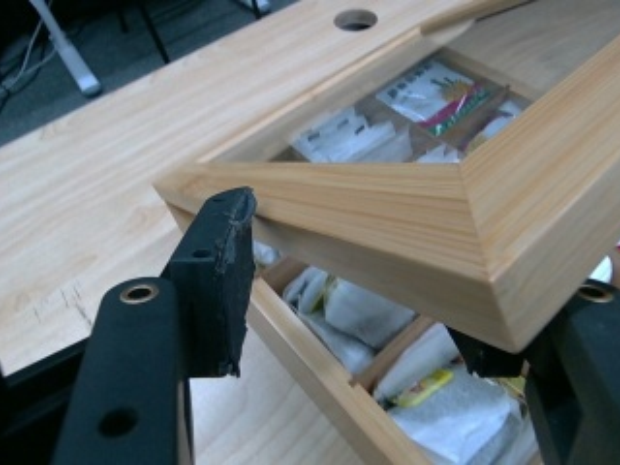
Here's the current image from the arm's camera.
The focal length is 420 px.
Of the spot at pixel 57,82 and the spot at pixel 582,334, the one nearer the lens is the spot at pixel 582,334.
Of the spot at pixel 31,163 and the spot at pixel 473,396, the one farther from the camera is the spot at pixel 31,163.
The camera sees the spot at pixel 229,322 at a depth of 8.2 cm.
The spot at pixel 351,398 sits 17.3 cm from the camera.
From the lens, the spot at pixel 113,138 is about 39.6 cm away.
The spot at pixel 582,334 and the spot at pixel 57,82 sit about 198.5 cm from each other.
